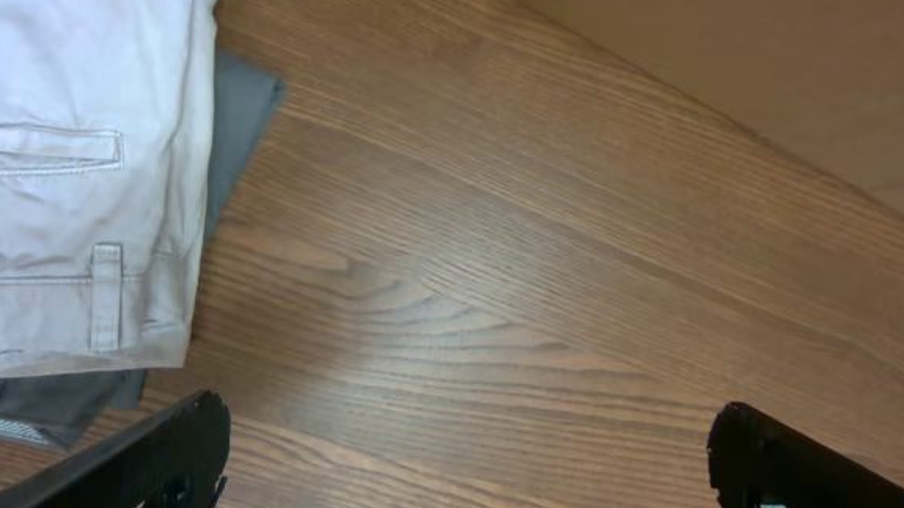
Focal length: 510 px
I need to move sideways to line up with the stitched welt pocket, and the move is 24 cm to the left.
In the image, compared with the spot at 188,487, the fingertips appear higher.
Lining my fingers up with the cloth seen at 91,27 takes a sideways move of 20 cm to the left.
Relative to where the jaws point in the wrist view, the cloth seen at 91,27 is 6 cm up.
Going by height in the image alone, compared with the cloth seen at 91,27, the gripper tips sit lower.
